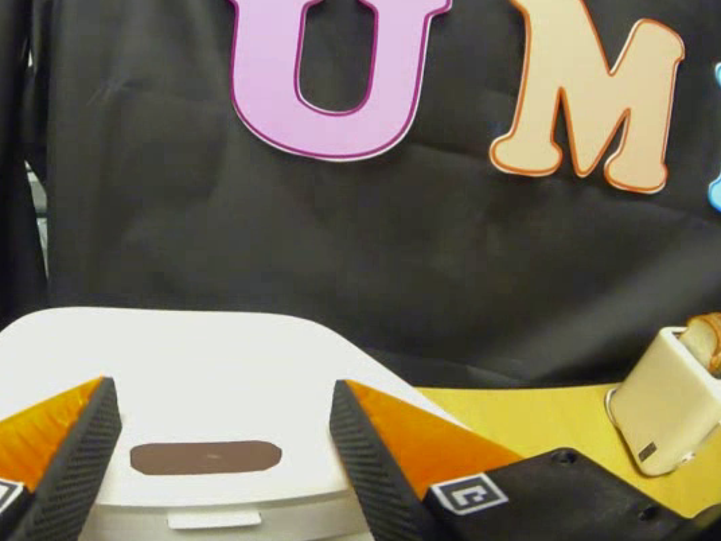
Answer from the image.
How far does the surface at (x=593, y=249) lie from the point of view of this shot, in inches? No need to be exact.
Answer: 25 inches
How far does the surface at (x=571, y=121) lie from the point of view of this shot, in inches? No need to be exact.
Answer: 21 inches
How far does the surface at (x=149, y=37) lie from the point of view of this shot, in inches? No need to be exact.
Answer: 18 inches
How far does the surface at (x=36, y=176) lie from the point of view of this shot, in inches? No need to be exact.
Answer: 19 inches
